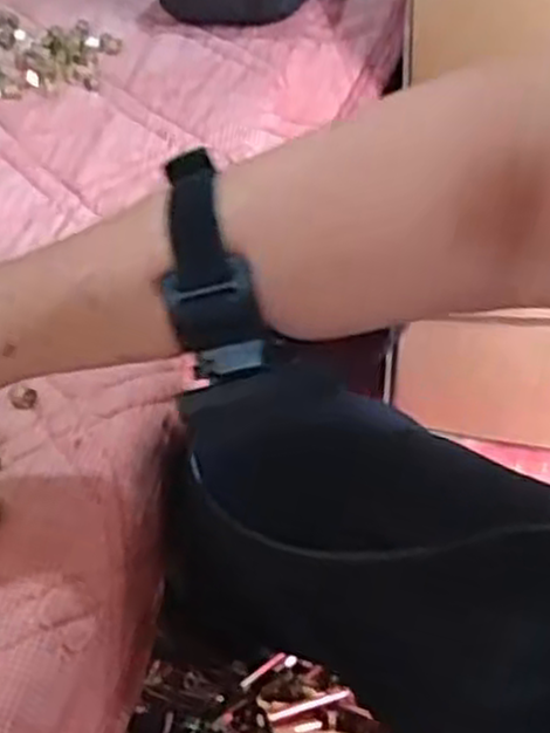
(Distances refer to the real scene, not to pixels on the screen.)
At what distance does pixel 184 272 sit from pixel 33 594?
0.17 m

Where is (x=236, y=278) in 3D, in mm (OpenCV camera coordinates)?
(-15, -33, 343)

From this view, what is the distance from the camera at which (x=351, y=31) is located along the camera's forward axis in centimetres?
82.4

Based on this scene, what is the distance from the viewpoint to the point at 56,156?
2.221 ft

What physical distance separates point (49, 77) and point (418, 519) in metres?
0.53

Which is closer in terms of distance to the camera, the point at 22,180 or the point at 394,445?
the point at 394,445

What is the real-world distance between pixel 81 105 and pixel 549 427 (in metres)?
0.62

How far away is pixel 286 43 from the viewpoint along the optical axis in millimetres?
767

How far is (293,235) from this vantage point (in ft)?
1.12

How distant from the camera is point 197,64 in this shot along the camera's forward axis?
29.70 inches

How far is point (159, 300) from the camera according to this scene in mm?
349

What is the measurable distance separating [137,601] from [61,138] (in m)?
0.39

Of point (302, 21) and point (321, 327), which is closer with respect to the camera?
point (321, 327)

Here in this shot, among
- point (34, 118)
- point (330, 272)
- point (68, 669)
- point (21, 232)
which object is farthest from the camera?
point (34, 118)

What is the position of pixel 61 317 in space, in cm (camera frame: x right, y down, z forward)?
(-8.5, -1.9, 34.7)

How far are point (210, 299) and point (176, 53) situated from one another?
49.7cm

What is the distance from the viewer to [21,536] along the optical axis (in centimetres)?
41.0

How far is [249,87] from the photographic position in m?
0.72

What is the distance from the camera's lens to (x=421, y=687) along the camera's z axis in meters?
0.46

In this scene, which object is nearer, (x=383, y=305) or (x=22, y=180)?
(x=383, y=305)

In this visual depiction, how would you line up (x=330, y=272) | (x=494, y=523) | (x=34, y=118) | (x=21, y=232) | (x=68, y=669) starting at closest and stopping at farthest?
(x=330, y=272) → (x=68, y=669) → (x=494, y=523) → (x=21, y=232) → (x=34, y=118)

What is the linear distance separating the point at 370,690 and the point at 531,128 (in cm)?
31.0

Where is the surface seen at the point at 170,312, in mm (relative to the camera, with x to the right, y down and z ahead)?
(-42, -21, 349)
